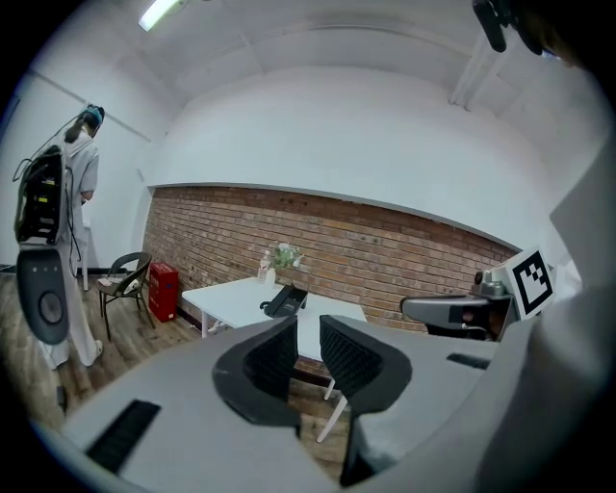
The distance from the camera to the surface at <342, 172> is 88.3 cm.
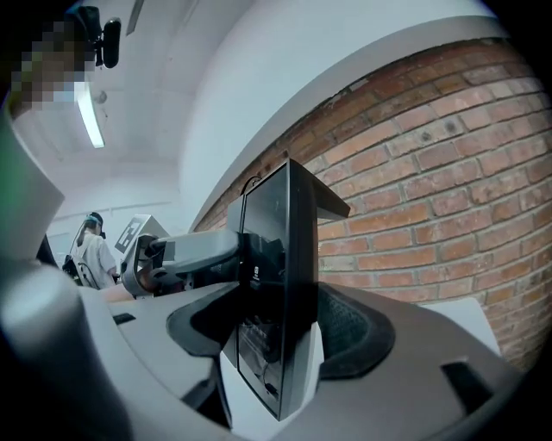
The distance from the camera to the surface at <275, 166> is 57.8 cm.
